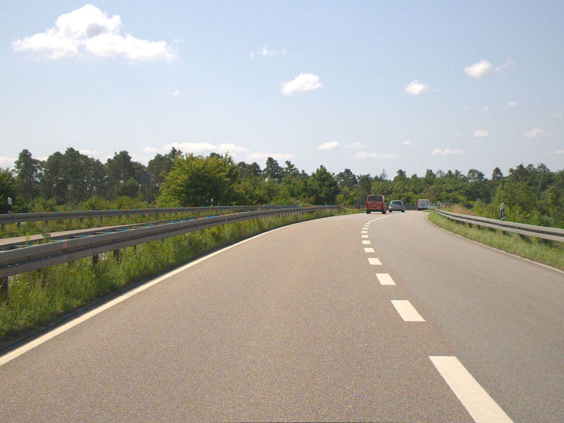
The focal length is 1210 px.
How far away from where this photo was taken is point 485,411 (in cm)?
856

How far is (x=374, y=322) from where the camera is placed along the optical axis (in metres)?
14.4

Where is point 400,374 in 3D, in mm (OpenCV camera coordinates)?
(1017, 1391, 10377)

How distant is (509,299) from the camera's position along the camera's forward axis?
59.5 feet

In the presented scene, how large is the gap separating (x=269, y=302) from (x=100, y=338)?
458cm

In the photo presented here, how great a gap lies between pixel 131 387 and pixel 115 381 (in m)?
0.40

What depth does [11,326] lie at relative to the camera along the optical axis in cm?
1269

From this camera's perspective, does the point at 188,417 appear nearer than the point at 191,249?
Yes

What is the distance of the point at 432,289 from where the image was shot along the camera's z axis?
19.8m

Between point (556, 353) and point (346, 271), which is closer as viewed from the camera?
point (556, 353)

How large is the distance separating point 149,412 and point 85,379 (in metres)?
1.59

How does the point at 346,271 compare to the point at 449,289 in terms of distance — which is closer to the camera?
the point at 449,289

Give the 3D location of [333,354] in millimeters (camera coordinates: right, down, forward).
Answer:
(495, 1357, 11574)

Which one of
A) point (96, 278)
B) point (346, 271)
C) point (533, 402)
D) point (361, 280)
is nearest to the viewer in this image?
point (533, 402)

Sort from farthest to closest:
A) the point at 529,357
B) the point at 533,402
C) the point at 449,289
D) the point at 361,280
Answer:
the point at 361,280, the point at 449,289, the point at 529,357, the point at 533,402

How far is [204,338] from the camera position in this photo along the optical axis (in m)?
12.7

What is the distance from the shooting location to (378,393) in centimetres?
942

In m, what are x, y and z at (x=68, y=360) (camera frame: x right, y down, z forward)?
(-1.93, 1.33, 10.93)

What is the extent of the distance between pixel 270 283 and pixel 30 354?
31.1 ft

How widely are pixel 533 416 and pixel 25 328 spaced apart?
6.32 metres

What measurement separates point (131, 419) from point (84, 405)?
2.17 ft

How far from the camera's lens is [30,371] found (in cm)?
1023

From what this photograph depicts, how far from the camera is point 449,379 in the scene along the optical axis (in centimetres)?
999
